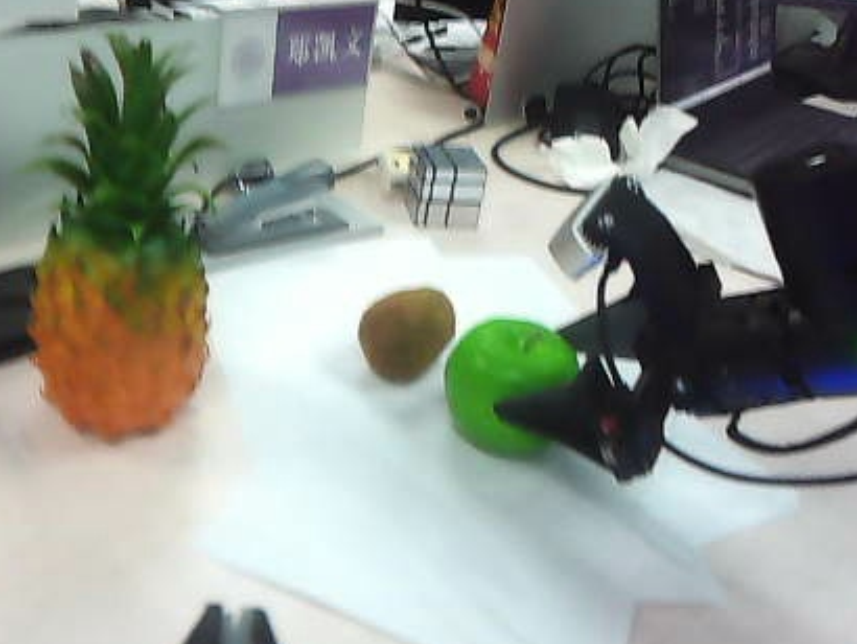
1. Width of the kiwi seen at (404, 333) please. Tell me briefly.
Around 6.5 cm across.
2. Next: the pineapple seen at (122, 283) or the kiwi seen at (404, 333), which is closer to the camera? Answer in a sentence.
I'd say the pineapple.
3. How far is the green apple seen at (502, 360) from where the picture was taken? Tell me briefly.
Roughly 53.9 cm.
